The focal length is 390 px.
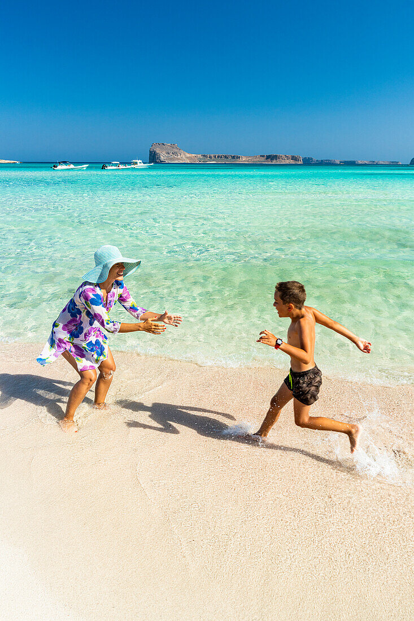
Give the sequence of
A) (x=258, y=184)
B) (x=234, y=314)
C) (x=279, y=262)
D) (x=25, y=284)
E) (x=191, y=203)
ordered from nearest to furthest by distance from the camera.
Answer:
1. (x=234, y=314)
2. (x=25, y=284)
3. (x=279, y=262)
4. (x=191, y=203)
5. (x=258, y=184)

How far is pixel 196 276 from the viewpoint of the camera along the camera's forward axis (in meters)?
8.07

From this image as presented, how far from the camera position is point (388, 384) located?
13.9 feet

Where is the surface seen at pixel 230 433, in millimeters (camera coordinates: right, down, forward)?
(204, 1088, 3477)

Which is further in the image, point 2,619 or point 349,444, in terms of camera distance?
point 349,444

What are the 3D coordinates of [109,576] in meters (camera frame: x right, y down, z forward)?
(-0.54, 1.47, 2.17)

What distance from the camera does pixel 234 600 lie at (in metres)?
2.07

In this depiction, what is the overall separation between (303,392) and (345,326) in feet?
10.4

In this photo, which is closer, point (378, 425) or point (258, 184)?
point (378, 425)

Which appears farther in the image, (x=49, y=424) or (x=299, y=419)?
(x=49, y=424)

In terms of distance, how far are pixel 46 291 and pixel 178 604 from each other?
617 centimetres

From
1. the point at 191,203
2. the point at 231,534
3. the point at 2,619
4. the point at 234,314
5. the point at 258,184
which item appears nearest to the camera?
the point at 2,619

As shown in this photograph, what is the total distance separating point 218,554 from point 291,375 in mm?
1281

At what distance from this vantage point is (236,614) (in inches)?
79.2

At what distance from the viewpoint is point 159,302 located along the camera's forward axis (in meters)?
6.77

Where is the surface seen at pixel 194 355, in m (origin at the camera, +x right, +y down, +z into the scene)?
(-0.16, 0.57, 4.93)

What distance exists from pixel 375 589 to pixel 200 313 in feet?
14.7

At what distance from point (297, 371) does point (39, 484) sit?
2036 mm

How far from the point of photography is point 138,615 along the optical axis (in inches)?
78.6

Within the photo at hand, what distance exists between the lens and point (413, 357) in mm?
4812

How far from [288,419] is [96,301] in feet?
6.70

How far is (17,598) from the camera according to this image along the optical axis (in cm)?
205

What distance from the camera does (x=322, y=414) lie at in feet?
12.3
